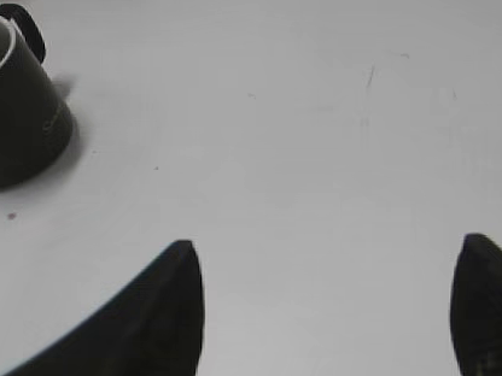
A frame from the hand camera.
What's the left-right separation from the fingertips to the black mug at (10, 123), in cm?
left 20 cm
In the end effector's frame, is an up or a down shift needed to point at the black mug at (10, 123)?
down
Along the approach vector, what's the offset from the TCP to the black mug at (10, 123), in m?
about 0.26 m
